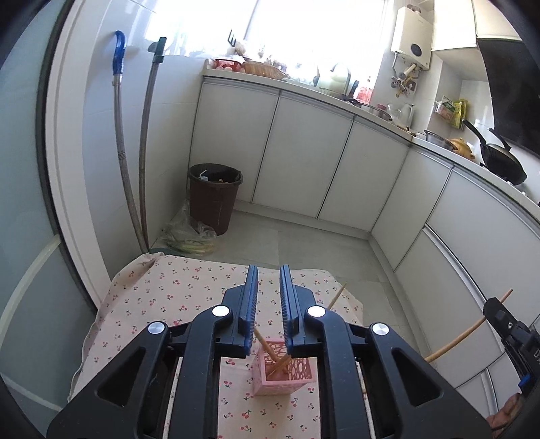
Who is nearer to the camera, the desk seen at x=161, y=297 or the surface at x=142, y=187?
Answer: The desk seen at x=161, y=297.
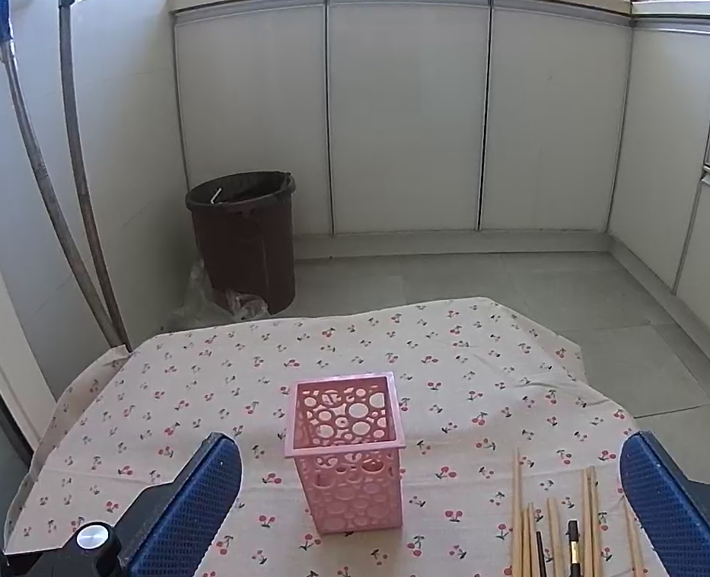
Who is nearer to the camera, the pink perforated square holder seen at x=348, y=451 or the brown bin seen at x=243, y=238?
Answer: The pink perforated square holder.
